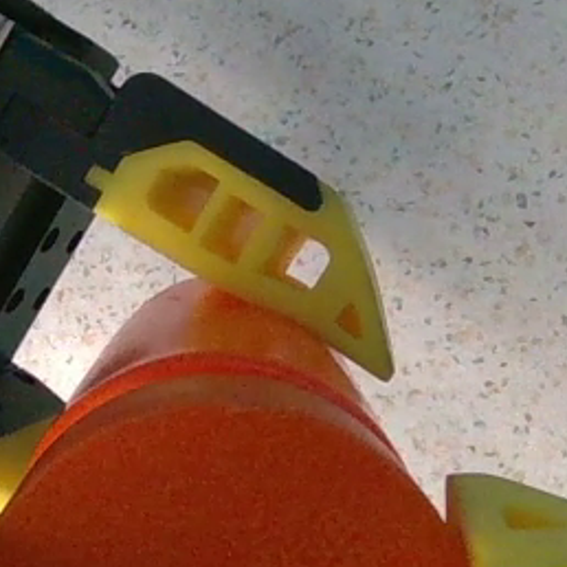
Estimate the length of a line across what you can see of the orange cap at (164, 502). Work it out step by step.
Actual span ≈ 3.6 cm
Opposite edges: (12, 502), (429, 502)
Apparent span = 429 - 12 = 417 px
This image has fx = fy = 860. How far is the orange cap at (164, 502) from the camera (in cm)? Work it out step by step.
Distance = focal length × actual span / apparent span = 860 × 3.6 / 417 = 7.4 cm
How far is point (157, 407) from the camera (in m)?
0.078
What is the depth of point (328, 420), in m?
0.076
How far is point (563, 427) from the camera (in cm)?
26.7
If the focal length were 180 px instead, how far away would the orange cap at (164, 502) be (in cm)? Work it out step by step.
Distance = focal length × actual span / apparent span = 180 × 3.6 / 417 = 1.6 cm
